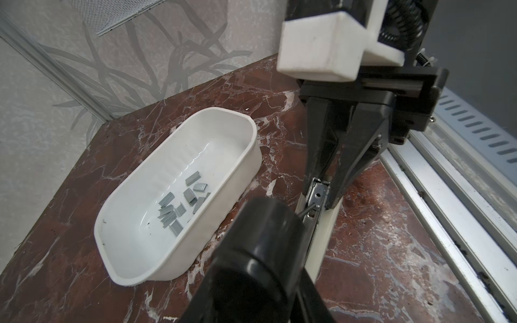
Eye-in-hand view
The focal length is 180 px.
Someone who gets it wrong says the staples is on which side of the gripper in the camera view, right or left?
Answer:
right
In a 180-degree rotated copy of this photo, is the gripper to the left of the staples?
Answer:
yes
